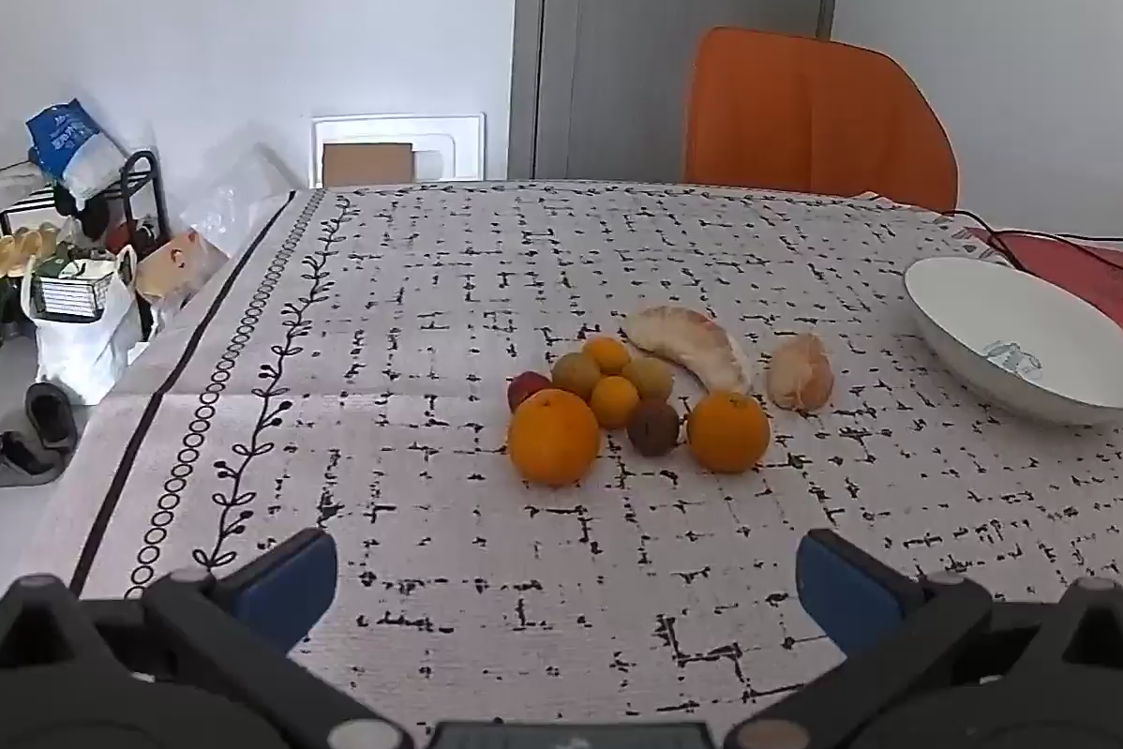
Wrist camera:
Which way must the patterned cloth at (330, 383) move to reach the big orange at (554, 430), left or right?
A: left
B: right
B
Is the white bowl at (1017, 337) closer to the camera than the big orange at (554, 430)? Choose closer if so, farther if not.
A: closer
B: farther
B
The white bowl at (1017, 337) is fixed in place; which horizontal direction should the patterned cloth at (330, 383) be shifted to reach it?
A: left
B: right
B
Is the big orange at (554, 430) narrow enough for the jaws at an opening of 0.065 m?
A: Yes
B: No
A
